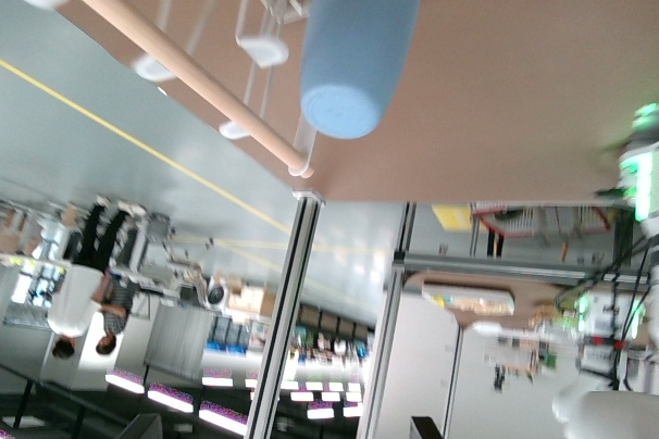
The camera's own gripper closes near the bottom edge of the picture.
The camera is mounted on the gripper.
### Quick one: lateral offset from the jaws to the wooden rod at (x=197, y=88) (inches)? Roughly is fine.
left 2

### Q: in the tool frame, how should the end effector translate to align with the cup at (x=355, y=55) (inches)? Roughly is fine.
right 1, up 7

### I want to point straight at the wooden rod at (x=197, y=88). In my camera view, up or down?
up

### What's the depth to the wooden rod at (x=197, y=88) (inches)? Roughly is fine. Just the number.
10

### How far does the TCP still need to travel forward to reach the level of the cup at (x=355, y=55) (inches)? Roughly is fine. Just the number.
4

